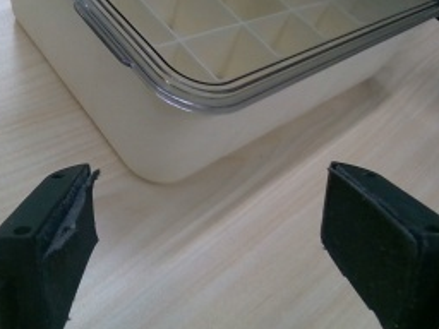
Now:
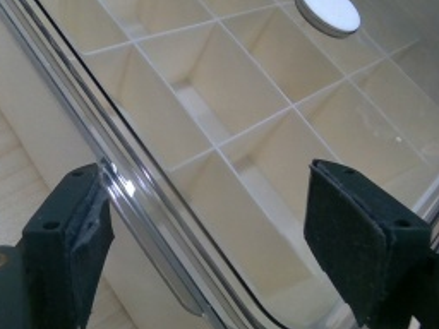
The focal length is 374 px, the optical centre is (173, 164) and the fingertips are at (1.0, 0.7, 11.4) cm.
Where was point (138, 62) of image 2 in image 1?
out of view
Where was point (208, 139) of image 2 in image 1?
[173, 34]
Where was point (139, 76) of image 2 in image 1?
[128, 0]
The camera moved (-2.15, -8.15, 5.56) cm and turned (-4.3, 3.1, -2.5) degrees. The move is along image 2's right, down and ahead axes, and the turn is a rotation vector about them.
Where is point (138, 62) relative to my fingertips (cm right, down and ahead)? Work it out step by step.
Same point in image 1: out of view, so can't triangulate
Depth: about 17.3 cm
Right of the camera = (x - centre x) * depth / focal length = (138 - 173) * 17.3 / 374 = -1.6 cm
Down from the camera = (y - centre y) * depth / focal length = (62 - 164) * 17.3 / 374 = -4.7 cm
From the fingertips = (right, down, depth) - fingertips = (-1.6, -4.7, 17.3) - (1.0, 0.7, 11.4) = (-2.6, -5.4, 5.9) cm
Between the fingers? no
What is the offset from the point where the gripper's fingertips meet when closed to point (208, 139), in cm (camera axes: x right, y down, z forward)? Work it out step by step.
Same point in image 1: (173, 34)
Lens distortion: small
With the camera's turn undone = (173, 34) rotated by (4.3, -3.1, 2.5) degrees = (159, 1)
Shift in y = 1 - 139 = -138 px
Pixels from centre = 1 - 164 = -163 px
Depth = (focal length * move down - pixels from centre * move ahead) / shift = (374 * (-8.15) - (-163) * 5.56) / (-138) = (-3048.1 - (-906.28)) / (-138) = -2141.82 / (-138) = 15.5 cm
Right of the camera = (x - centre x) * depth / focal length = (208 - 173) * 15.5 / 374 = 1.5 cm
Down from the camera = (y - centre y) * depth / focal length = (139 - 164) * 15.5 / 374 = -1.0 cm
From the fingertips = (right, down, depth) - fingertips = (1.5, -1.0, 15.5) - (1.0, 0.7, 11.4) = (0.5, -1.7, 4.1) cm
Between the fingers? no
